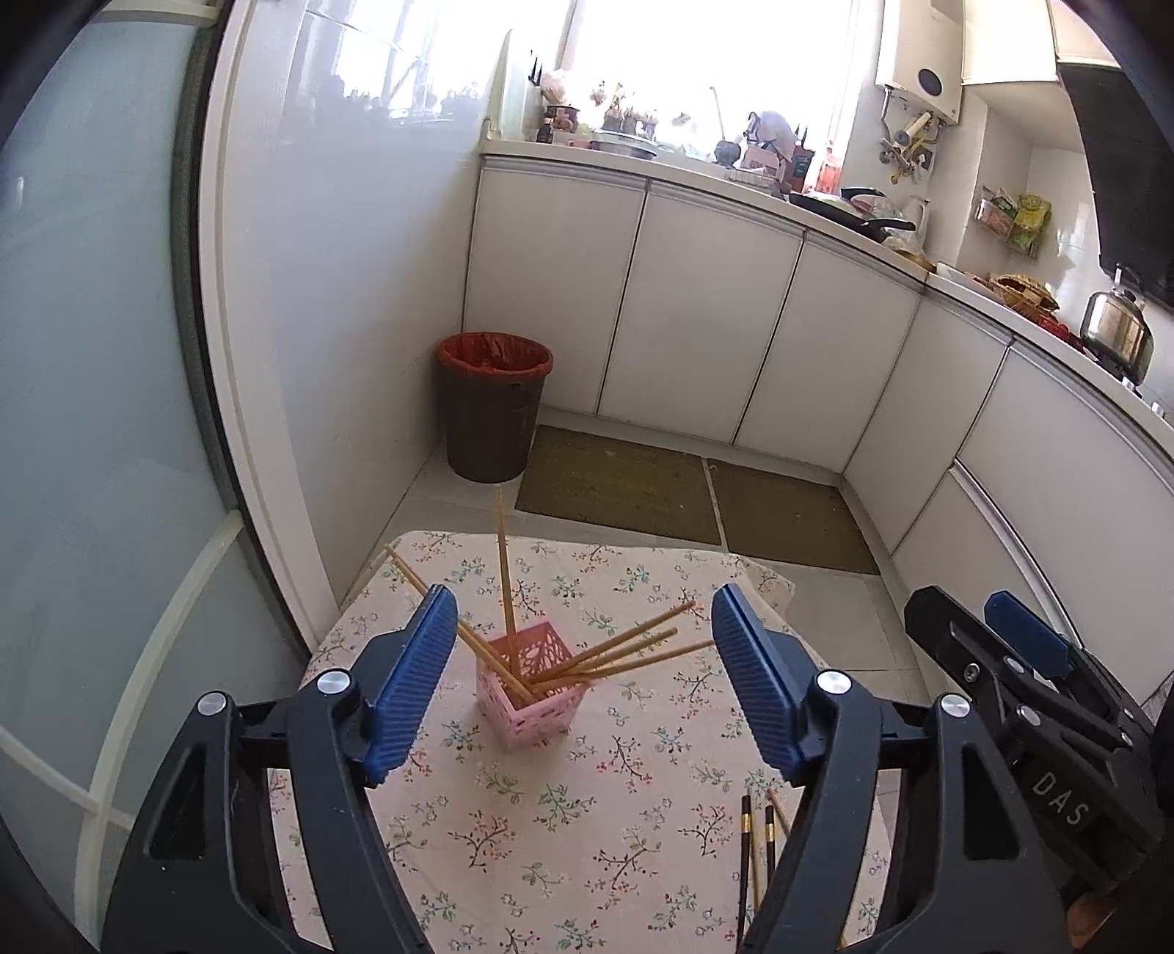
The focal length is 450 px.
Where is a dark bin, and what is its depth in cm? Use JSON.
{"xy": [494, 412], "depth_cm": 95.4}
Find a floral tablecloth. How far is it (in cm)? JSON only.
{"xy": [588, 830], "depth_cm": 30.8}
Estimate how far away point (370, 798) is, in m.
0.287
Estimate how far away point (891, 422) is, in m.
1.059
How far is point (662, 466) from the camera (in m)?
1.269
